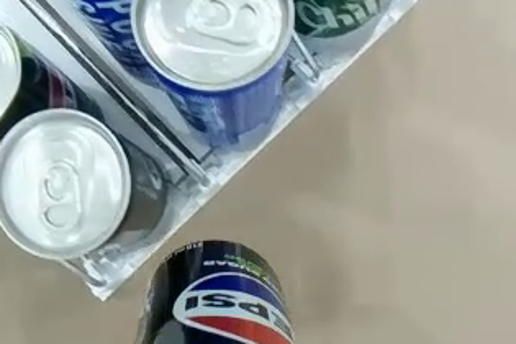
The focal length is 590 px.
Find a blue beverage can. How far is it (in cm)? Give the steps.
Pixel: (213, 4)
Endpoints: (138, 45), (289, 45)
Size in pixels = 289 - 138 = 151 px
Real size ≈ 4.8 cm
Depth = focal length × real size / size in pixels = 590 × 4.8 / 151 = 18.8 cm
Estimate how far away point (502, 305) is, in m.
0.315
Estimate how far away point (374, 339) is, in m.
0.319
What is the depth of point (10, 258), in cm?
33.1
